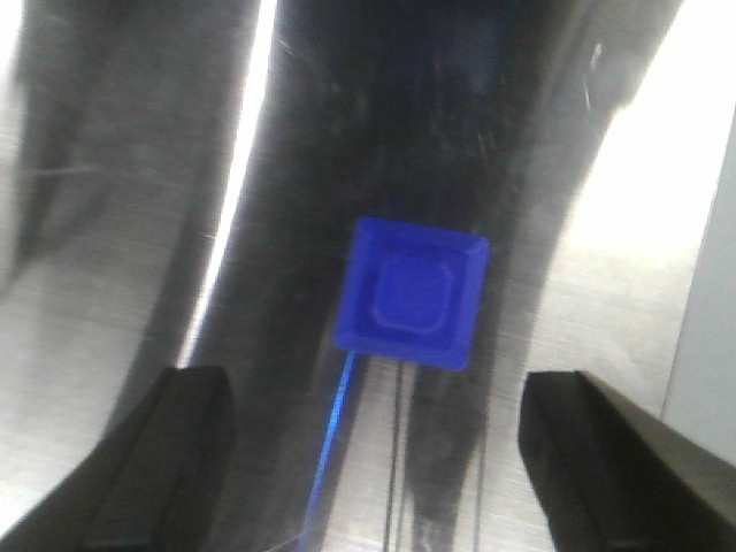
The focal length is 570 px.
**Question:** How far is the steel table @ (115, 230) from me, looking through this camera? Answer in cm. Roughly is fine.
**Answer:** 26

**Question:** How far is the point at (616, 68) from me, looking through this camera? Answer in cm. Roughly is fine.
**Answer:** 27

**Question:** How far is the point at (537, 125) from me, looking through this camera? Answer in cm. Roughly is fine.
**Answer:** 27

**Question:** How far is the point at (286, 24) from me, looking through this camera? Answer in cm. Roughly is fine.
**Answer:** 27

**Question:** How far is the point at (482, 220) from me, looking through this camera? Answer in cm. Roughly is fine.
**Answer:** 26

**Question:** How far is the point at (604, 104) from me, looking through this camera? Answer in cm. Roughly is fine.
**Answer:** 27

**Question:** dist the point at (58, 258) to the steel table @ (115, 230)? Answer in cm. Roughly is fine.
**Answer:** 3

